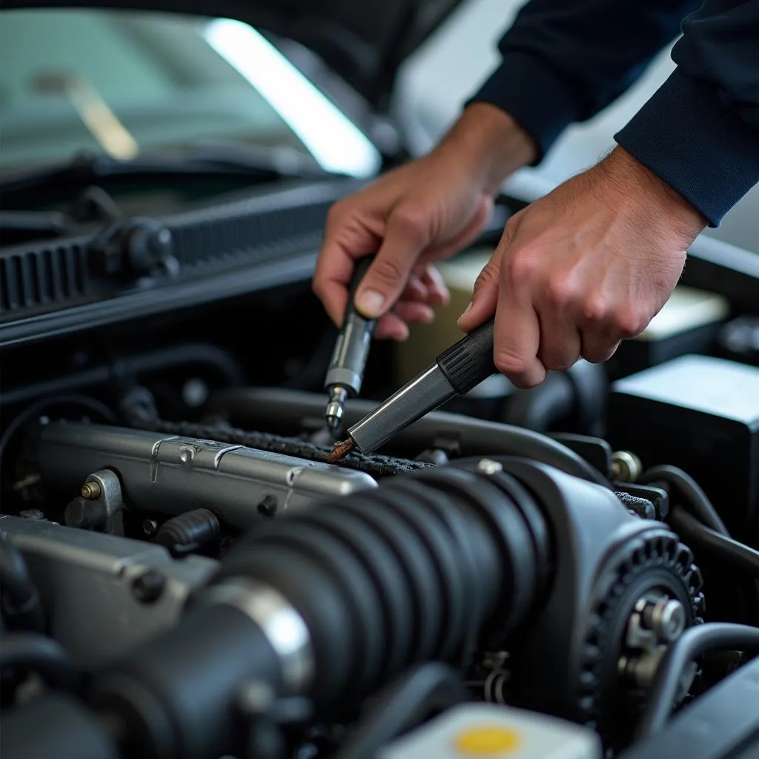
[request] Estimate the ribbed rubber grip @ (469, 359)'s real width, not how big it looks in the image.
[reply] The ribbed rubber grip @ (469, 359): about 1 inch.
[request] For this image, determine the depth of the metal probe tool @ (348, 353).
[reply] Approximately 34 inches.
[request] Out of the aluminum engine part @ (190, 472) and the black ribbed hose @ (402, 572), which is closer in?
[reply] Should be the black ribbed hose.
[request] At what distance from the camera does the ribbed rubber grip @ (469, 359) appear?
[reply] Roughly 31 inches from the viewpoint.
